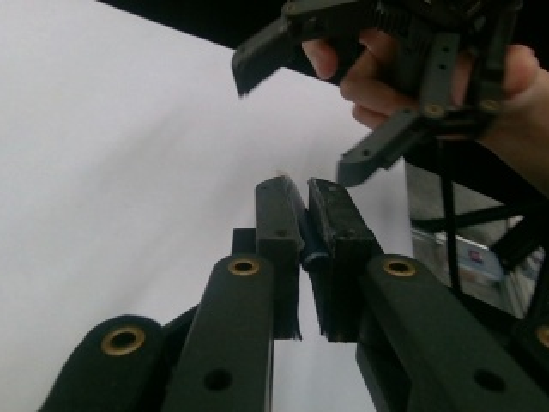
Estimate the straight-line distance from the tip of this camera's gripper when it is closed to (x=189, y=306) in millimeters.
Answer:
123

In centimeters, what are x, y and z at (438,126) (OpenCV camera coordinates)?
(7.5, -3.6, 17.2)

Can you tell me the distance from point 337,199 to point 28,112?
0.943ft

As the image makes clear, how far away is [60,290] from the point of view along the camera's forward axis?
0.632ft

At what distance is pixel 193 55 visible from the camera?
424mm

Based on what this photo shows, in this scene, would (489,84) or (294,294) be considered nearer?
(294,294)

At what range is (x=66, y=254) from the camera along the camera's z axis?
0.208 metres

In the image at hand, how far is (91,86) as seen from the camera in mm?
329

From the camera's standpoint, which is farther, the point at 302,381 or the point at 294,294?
the point at 302,381

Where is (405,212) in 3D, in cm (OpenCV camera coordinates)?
(11.4, 0.5, 32.9)

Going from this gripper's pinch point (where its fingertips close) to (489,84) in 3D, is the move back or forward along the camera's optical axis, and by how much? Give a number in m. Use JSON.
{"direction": "forward", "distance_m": 0.063}

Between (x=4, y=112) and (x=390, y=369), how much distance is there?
322mm

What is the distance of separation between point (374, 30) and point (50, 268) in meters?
0.230

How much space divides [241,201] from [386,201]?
13.4 centimetres

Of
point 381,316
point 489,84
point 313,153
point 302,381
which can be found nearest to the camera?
point 381,316

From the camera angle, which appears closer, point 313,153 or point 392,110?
point 392,110

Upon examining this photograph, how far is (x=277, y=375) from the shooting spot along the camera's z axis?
0.641 feet

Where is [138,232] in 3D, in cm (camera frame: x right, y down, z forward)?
(-8.7, 1.7, 23.3)

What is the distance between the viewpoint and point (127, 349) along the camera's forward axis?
58 mm

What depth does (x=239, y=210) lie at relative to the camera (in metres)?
0.273

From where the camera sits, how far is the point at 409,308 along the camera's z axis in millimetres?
64

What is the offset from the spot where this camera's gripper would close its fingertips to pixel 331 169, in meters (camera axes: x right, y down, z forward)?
(0.047, -0.036, 0.231)

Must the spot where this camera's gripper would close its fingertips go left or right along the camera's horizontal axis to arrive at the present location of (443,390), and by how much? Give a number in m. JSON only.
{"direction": "right", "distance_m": 0.016}

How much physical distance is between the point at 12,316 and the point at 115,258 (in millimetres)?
57

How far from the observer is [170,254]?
229 mm

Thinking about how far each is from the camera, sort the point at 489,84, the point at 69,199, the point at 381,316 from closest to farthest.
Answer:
the point at 381,316, the point at 489,84, the point at 69,199

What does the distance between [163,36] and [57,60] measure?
0.135 meters
